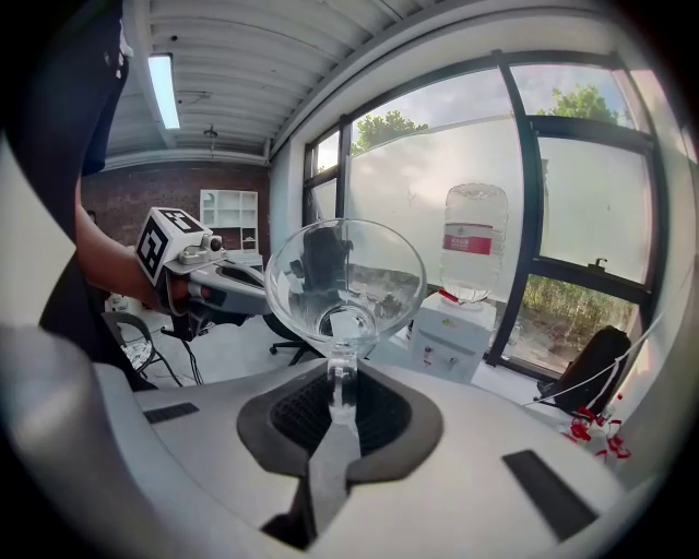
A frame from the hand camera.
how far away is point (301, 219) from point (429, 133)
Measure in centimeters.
211.5 cm
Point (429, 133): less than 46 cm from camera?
Nope
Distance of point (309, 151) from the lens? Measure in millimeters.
2254 mm
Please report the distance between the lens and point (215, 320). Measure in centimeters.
18.5 cm
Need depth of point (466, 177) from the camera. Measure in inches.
35.7 in
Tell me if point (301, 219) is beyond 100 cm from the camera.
Yep
